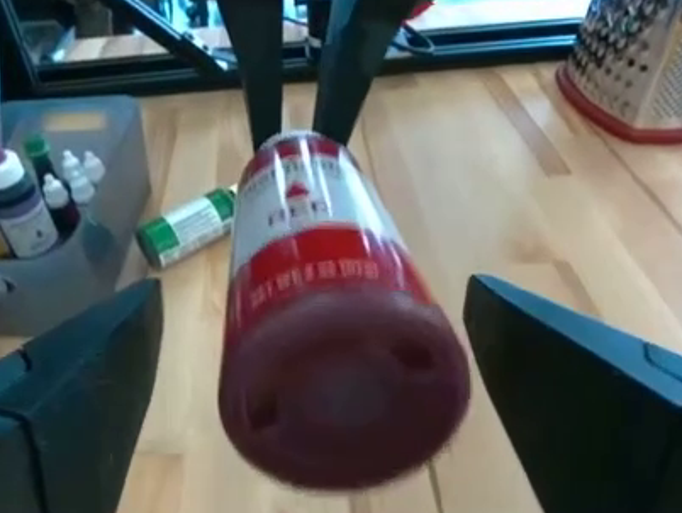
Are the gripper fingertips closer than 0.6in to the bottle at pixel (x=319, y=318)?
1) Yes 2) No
2) No
